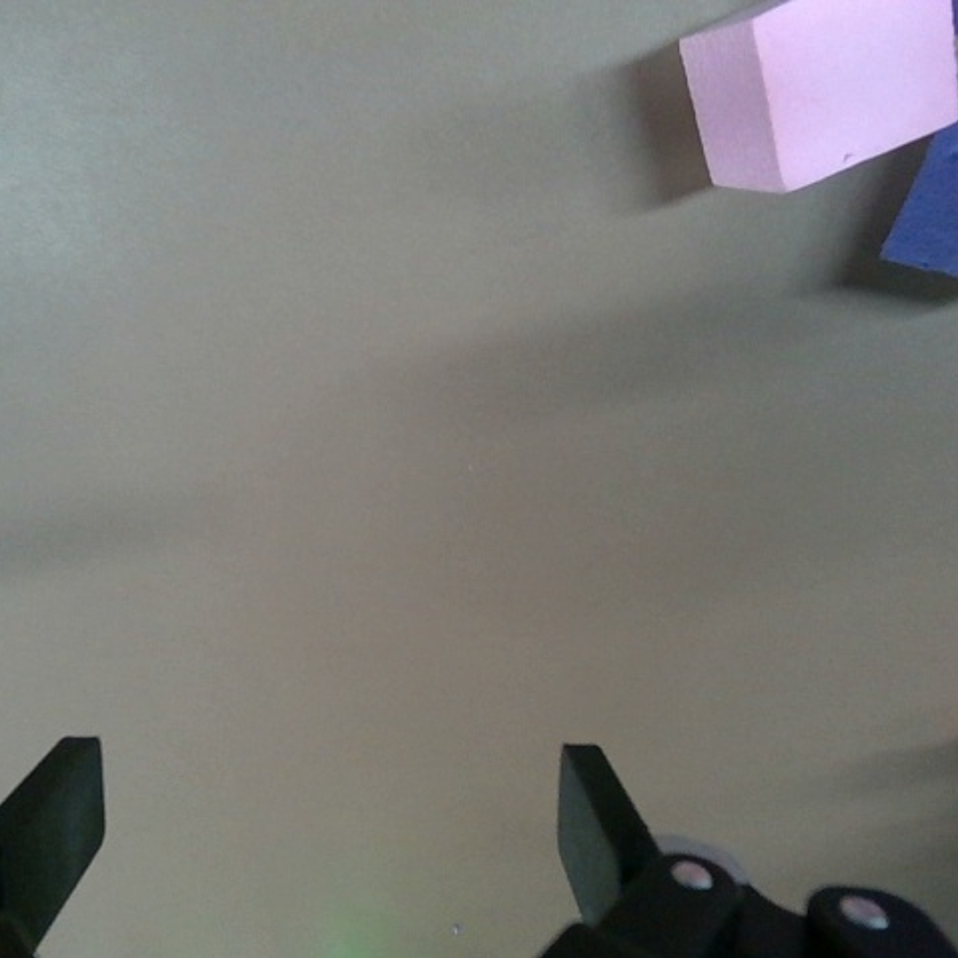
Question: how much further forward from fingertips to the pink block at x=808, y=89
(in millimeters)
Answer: ~120 millimeters

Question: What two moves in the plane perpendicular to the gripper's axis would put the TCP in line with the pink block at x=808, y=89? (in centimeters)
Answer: right by 15.9 centimeters and up by 19.2 centimeters

